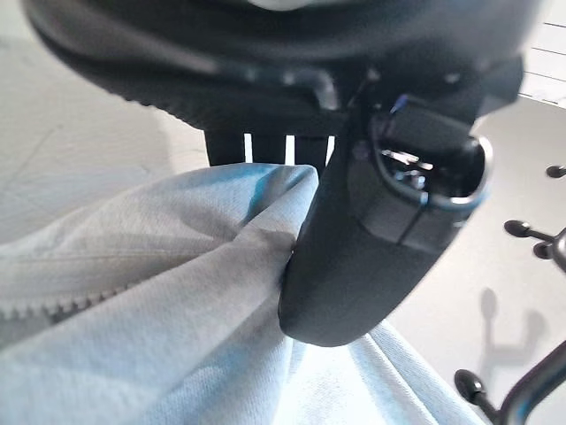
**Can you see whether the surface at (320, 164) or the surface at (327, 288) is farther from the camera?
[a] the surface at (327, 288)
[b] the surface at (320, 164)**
[b] the surface at (320, 164)

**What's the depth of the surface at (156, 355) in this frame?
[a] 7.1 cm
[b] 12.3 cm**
[a] 7.1 cm

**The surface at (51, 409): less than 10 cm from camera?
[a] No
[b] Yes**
[b] Yes

